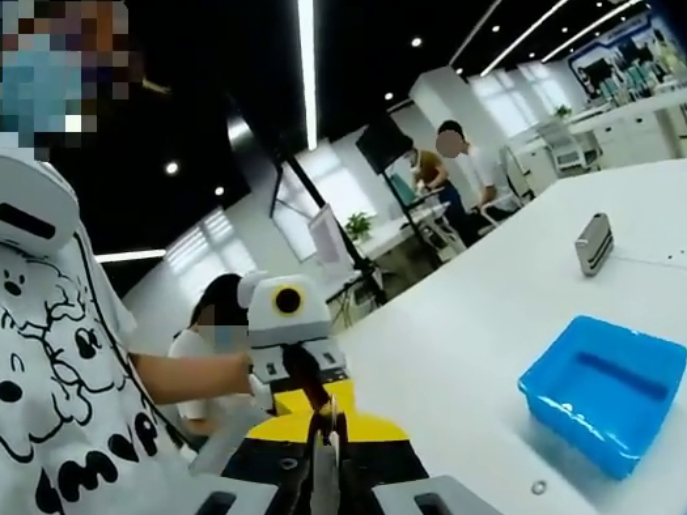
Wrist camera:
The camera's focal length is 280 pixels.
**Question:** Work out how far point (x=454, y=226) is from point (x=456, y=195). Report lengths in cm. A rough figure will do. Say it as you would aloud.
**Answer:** Thirty-two centimetres.

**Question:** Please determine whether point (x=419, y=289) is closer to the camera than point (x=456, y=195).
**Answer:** Yes.

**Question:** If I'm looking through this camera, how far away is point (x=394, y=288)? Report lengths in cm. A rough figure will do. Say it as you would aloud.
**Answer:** Two hundred sixty-three centimetres.

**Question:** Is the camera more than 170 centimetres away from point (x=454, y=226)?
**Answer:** Yes.

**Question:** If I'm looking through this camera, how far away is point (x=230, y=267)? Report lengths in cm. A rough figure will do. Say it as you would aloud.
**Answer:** Four hundred forty-four centimetres.

